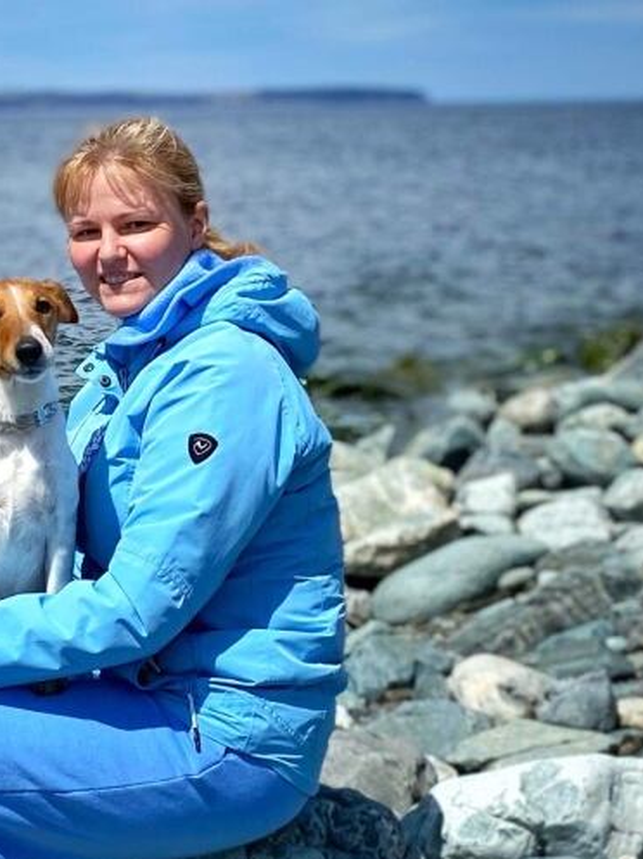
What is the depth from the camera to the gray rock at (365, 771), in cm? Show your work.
Opposite edges: (328, 746), (419, 783)
Physical span parallel to the image plane ≈ 33.0 cm
Span in pixels = √((419 - 328)² + (783 - 746)²) = 98 px
Focal length ≈ 1560 px
Depth = focal length · physical span / span in pixels = 1560 · 33.0 / 98 = 525.3 cm
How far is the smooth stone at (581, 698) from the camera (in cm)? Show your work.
Opposite edges: (536, 710), (616, 709)
Physical span parallel to the image plane ≈ 31.6 cm
Span in pixels = √((616 - 536)² + (710 - 709)²) = 80 px
Depth = focal length · physical span / span in pixels = 1560 · 31.6 / 80 = 616.2 cm
